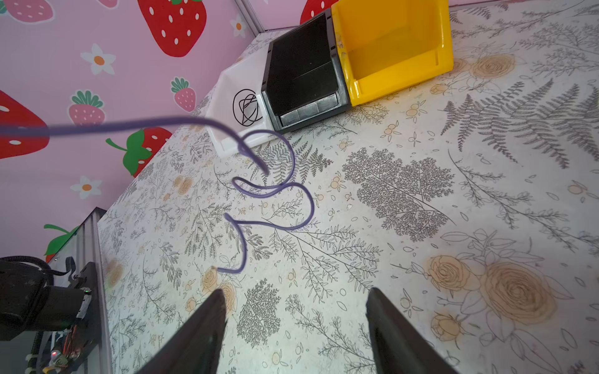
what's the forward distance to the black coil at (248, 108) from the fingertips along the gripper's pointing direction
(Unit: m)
Approx. 0.430 meters

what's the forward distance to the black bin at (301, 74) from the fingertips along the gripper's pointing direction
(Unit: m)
Approx. 0.419 meters

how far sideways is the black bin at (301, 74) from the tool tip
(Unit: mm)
17 millimeters right

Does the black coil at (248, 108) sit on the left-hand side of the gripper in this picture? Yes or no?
Yes

